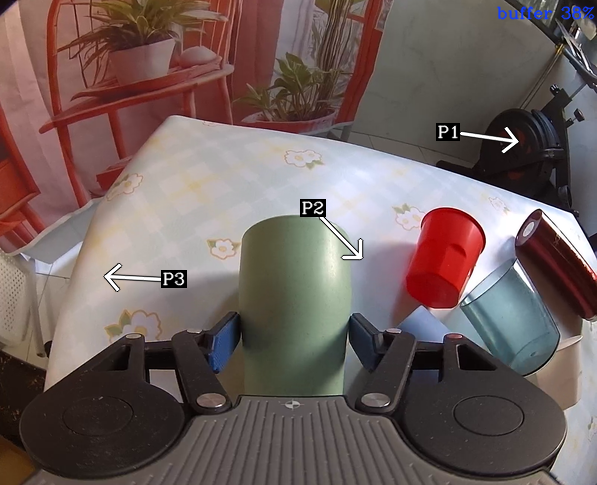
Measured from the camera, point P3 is 185 millimetres away.
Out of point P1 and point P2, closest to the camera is point P2.
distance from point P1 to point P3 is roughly 1432 millimetres
